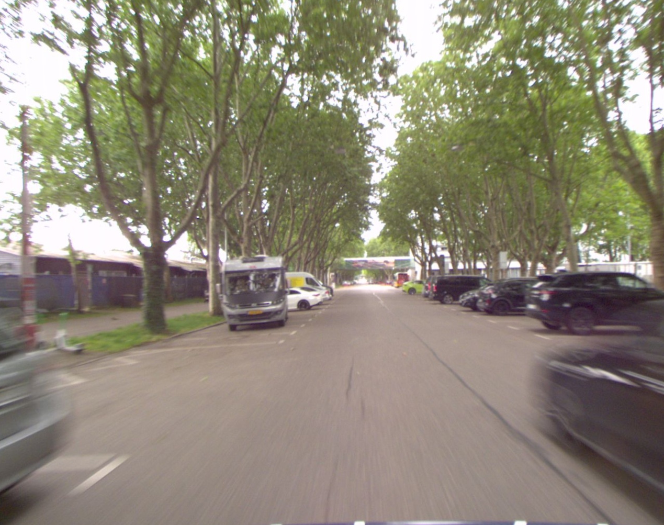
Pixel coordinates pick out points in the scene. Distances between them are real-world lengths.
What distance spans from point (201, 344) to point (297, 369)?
21.5ft

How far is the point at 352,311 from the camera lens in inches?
995

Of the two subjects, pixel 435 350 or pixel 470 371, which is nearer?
pixel 470 371

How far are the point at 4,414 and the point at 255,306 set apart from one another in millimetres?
13865

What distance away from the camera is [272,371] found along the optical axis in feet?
30.5

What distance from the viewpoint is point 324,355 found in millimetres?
10977

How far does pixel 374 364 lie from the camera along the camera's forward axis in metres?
9.44

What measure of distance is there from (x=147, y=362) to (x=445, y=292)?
71.9 ft

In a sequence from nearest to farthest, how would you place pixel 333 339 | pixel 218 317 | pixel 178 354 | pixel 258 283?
pixel 178 354 < pixel 333 339 < pixel 258 283 < pixel 218 317

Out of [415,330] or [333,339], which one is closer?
[333,339]

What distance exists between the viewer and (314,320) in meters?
20.7

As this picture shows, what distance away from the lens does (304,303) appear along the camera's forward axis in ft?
93.1

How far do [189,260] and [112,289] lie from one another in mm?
35455

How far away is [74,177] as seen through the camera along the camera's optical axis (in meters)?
28.8

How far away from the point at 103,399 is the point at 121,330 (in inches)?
411

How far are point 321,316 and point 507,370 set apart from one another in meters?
14.6

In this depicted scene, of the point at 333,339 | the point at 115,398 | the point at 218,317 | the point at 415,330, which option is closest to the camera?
the point at 115,398

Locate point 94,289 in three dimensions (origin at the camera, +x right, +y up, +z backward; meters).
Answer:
(-13.59, -1.61, -28.42)

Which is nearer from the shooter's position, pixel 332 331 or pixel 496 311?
pixel 332 331

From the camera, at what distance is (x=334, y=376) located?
855cm

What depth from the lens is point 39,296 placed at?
23729 mm

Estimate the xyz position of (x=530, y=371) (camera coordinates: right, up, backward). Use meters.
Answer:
(3.62, -1.97, -8.32)

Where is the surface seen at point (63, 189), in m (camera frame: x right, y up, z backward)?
(-14.24, 3.84, -26.63)
